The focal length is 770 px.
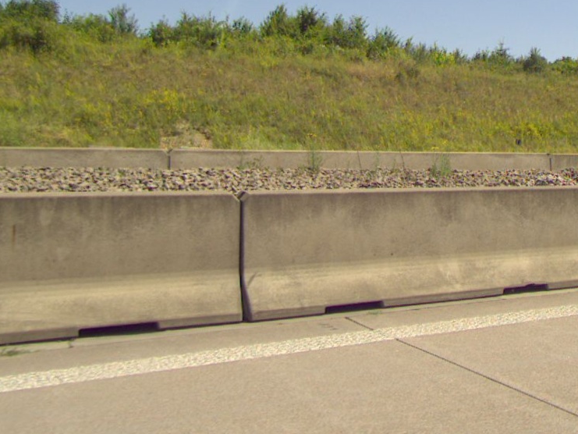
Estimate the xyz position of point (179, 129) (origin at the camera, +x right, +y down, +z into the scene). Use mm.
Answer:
(-4398, -3409, 31400)

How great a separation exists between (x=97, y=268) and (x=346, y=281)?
211 centimetres

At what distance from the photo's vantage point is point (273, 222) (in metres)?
6.64

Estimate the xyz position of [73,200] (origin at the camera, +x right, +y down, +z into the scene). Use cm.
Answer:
(-162, -13, 601)

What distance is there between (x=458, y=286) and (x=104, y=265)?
10.8 feet

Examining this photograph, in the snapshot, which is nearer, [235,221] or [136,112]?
[235,221]

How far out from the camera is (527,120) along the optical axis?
39.5 m

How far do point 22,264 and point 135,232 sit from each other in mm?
837

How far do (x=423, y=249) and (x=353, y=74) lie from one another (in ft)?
107

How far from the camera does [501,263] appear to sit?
25.2 feet

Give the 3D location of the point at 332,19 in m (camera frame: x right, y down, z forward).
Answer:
(3.68, -15.94, 63.22)

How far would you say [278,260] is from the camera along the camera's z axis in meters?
6.69

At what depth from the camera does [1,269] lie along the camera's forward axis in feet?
19.3

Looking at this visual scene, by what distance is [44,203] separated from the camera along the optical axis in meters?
5.90

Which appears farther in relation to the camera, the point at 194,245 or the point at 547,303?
the point at 547,303

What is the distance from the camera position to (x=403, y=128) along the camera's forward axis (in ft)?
117

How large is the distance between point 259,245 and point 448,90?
3582 centimetres

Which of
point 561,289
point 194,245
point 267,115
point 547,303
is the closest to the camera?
point 194,245

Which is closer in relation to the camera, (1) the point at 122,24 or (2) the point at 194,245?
(2) the point at 194,245

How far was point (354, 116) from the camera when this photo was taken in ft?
118

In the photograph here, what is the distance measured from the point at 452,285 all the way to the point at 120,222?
10.4 ft

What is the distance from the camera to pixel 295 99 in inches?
1390

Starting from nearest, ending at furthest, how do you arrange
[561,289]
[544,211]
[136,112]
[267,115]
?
[561,289] < [544,211] < [136,112] < [267,115]
